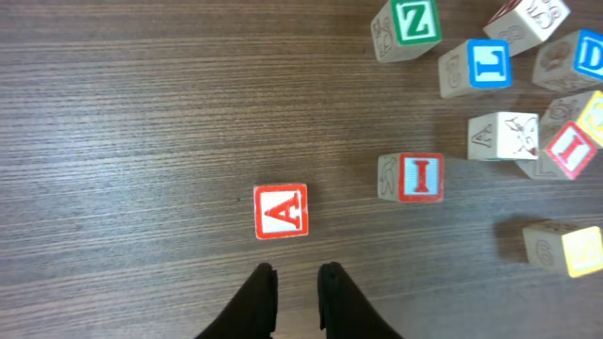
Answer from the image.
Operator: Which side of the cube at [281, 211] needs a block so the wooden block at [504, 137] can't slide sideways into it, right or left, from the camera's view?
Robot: right
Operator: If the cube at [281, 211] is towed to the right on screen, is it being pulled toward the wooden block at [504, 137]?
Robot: yes
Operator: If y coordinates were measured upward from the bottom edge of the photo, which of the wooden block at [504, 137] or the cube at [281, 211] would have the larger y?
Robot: the wooden block
